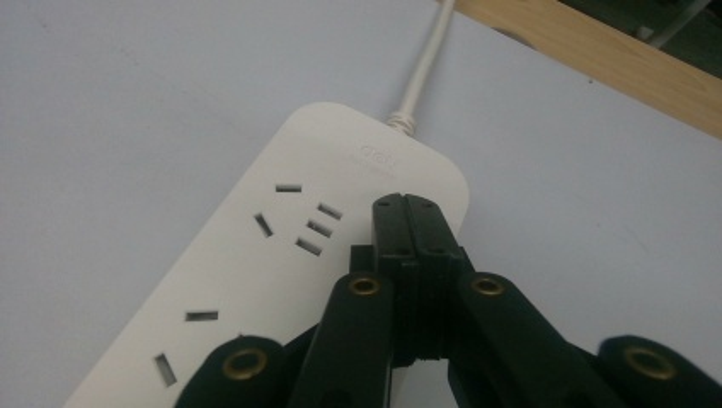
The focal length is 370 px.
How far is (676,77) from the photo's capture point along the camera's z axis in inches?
10.73

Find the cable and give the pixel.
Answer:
(421, 72)

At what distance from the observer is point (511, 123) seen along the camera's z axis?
0.633ft

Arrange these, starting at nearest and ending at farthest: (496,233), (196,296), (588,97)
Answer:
(196,296) → (496,233) → (588,97)

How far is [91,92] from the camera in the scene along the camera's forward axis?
0.497ft

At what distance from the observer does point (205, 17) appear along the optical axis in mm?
184

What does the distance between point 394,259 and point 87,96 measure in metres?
0.151

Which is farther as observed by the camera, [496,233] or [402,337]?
[496,233]

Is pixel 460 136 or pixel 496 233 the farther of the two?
pixel 460 136

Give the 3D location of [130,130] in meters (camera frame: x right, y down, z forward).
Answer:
(-0.092, -0.030, 0.147)

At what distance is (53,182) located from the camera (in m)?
0.132

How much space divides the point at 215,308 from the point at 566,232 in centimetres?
15.0

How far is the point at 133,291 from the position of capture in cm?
12.1

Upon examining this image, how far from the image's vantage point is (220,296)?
9.9 cm

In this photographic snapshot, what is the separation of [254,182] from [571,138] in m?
0.168

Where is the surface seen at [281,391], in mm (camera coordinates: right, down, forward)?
(-12, 28, 55)

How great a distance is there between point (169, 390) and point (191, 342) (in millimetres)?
11

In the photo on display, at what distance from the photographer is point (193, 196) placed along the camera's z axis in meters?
0.140

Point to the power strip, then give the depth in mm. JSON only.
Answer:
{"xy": [256, 281], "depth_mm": 102}
